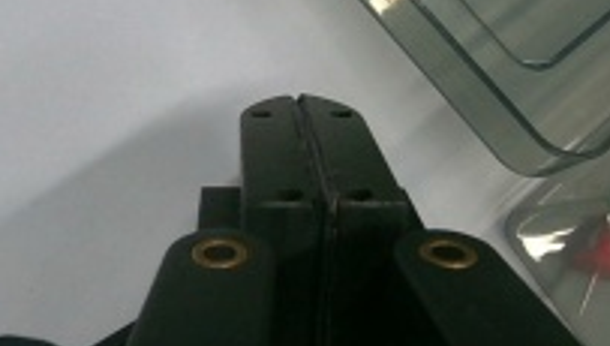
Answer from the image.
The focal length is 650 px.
| the spot at (235,148) vs the spot at (250,299) nearer camera | The spot at (250,299). |
| est. distance the spot at (548,239) to the spot at (181,338) | 8.4 cm. |
| Euclidean distance the spot at (250,299) to the spot at (305,79) | 5.8 cm. |
| sensor-to-spot at (305,79) distance | 11.8 cm. |
| camera proximity the spot at (578,284) vs the spot at (181,338) | The spot at (181,338). |
| point-to-point distance the spot at (235,148)–the spot at (578,284) | 6.8 cm. |
| the spot at (178,323) observed depth | 6.5 cm. |
| depth reading for the spot at (548,239) | 12.4 cm. |
